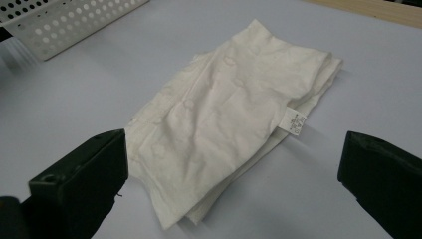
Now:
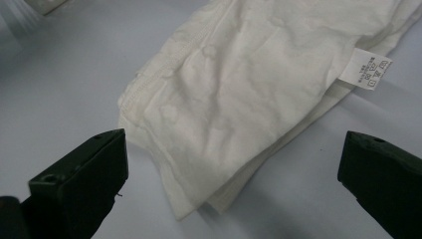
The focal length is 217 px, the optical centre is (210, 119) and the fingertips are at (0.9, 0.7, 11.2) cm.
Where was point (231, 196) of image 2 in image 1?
[204, 211]
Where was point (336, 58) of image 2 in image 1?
[276, 112]
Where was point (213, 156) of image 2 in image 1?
[190, 182]
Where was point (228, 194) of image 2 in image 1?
[201, 210]
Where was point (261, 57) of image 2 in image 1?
[226, 109]
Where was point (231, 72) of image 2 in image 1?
[204, 119]
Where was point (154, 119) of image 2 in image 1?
[147, 155]
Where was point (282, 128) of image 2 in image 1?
[239, 162]
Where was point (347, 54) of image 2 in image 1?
[283, 110]
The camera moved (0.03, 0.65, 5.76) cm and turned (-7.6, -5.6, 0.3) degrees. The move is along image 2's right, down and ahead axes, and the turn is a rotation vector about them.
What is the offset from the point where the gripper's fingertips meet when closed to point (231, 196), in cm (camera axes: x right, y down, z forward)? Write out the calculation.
In image 1: (204, 211)
Lens distortion: small
Without the rotation = (204, 211) rotated by (7.6, 5.6, -0.3) degrees = (225, 179)
Parallax in y = 179 - 196 = -17 px
Pixels from centre = 179 - 119 = 60 px
Depth = (focal length * move down - pixels from centre * move ahead) / parallax = (217 * 0.65 - 60 * 5.76) / (-17) = (141.05 - 345.6) / (-17) = -204.55 / (-17) = 12.0 cm
Right of the camera = (x - centre x) * depth / focal length = (231 - 210) * 12.0 / 217 = 1.2 cm
Down from the camera = (y - centre y) * depth / focal length = (196 - 119) * 12.0 / 217 = 4.3 cm
From the fingertips = (right, down, depth) - fingertips = (1.2, 4.3, 12.0) - (0.9, 0.7, 11.2) = (0.3, 3.6, 0.8) cm
Would closing now pinch that exact spot? no
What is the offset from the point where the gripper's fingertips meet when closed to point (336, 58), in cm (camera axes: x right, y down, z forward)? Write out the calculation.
In image 1: (276, 112)
Lens distortion: small
Without the rotation = (276, 112) rotated by (7.6, 5.6, -0.3) degrees = (301, 82)
Parallax in x = 301 - 336 = -35 px
Pixels from centre = 301 - 210 = 91 px
Depth = (focal length * move right - pixels from centre * move ahead) / parallax = (217 * 0.03 - 91 * 5.76) / (-35) = (6.51 - 524.16) / (-35) = -517.65 / (-35) = 14.8 cm
Right of the camera = (x - centre x) * depth / focal length = (336 - 210) * 14.8 / 217 = 8.6 cm
Down from the camera = (y - centre y) * depth / focal length = (58 - 119) * 14.8 / 217 = -4.2 cm
From the fingertips = (right, down, depth) - fingertips = (8.6, -4.2, 14.8) - (0.9, 0.7, 11.2) = (7.7, -4.9, 3.6) cm
Would closing now pinch that exact spot? no
